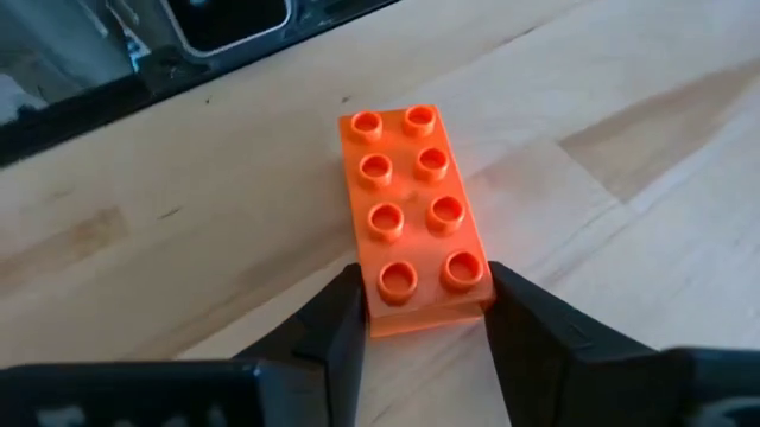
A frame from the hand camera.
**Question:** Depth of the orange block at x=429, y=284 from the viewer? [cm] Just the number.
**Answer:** 9.2

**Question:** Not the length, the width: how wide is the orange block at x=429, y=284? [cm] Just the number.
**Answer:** 3.0

